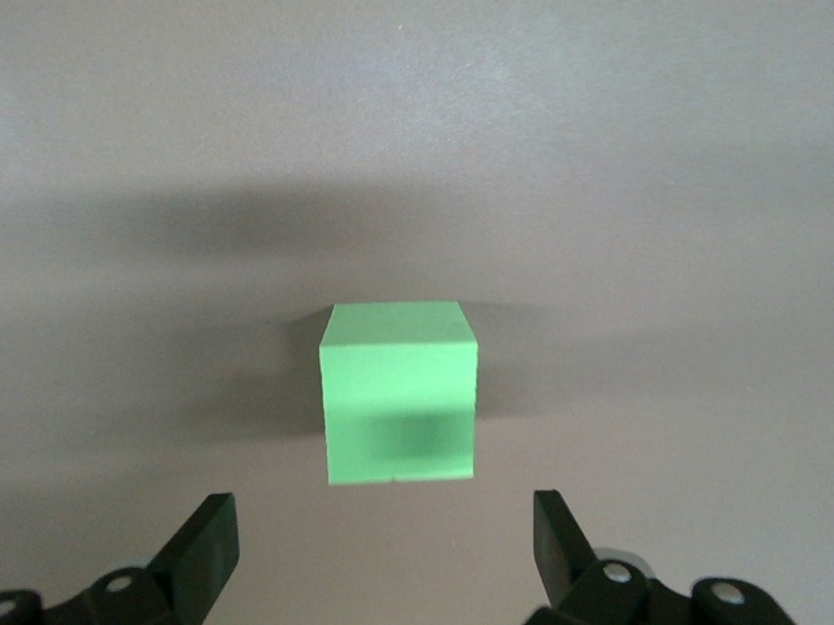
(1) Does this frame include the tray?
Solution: no
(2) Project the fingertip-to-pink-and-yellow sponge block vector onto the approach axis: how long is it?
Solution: not in this picture
(3) For the fingertips to meet the green block at (x=398, y=392), what sideways, vertical and forward/back shift is required?
Solution: right by 0.3 centimetres / up by 2.9 centimetres / forward by 2.4 centimetres
